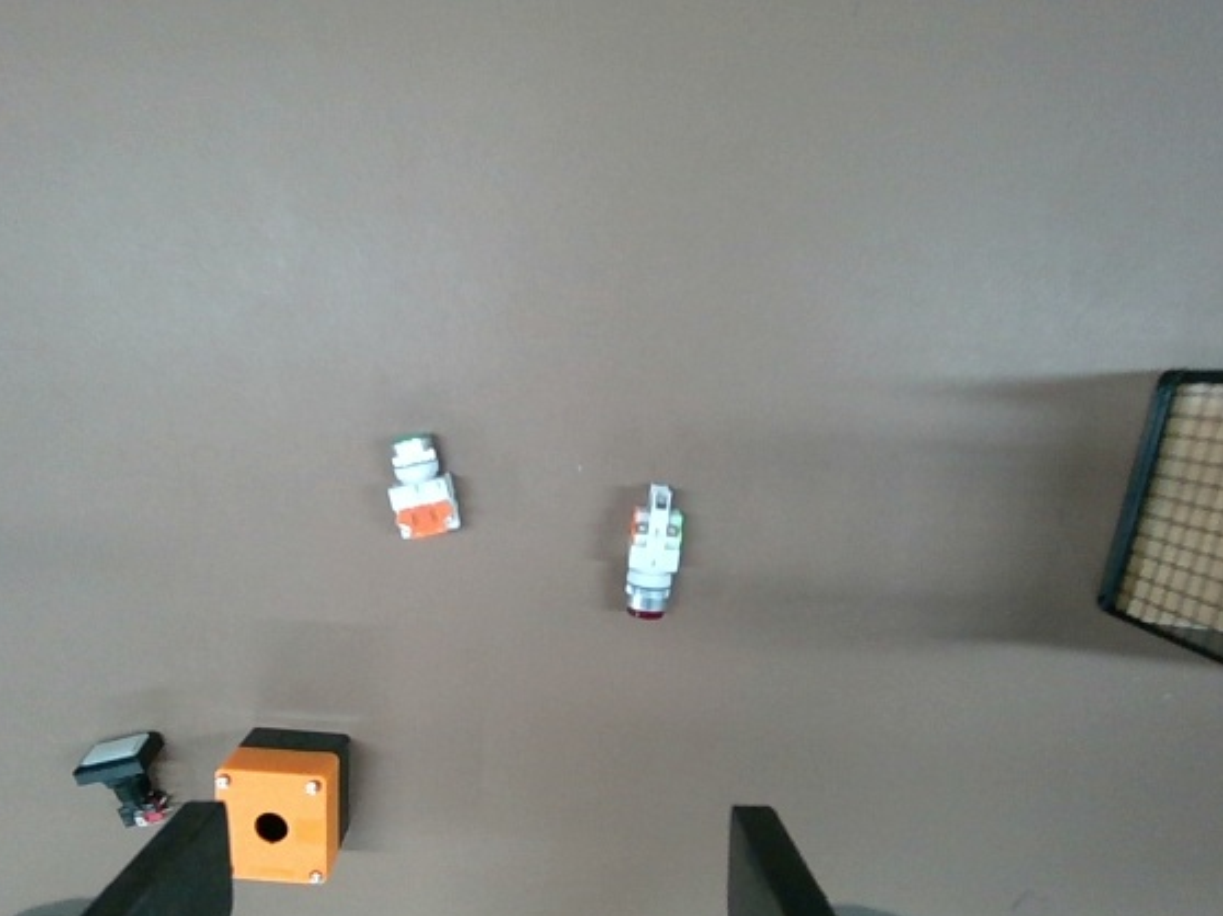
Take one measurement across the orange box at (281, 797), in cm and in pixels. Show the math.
Physical size ~ 9.6 cm
Endpoints: (279, 879), (283, 730)
Size in the image = sqrt((283 - 279)**2 + (879 - 730)**2) = 149 px
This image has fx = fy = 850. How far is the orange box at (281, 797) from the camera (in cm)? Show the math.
Depth = focal length * physical size / size in the image = 850 * 9.6 / 149 = 54.8 cm
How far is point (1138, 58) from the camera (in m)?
0.49
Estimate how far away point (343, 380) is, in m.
0.54
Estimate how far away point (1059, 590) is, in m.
0.56
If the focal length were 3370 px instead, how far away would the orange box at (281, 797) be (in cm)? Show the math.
Depth = focal length * physical size / size in the image = 3370 * 9.6 / 149 = 217.1 cm
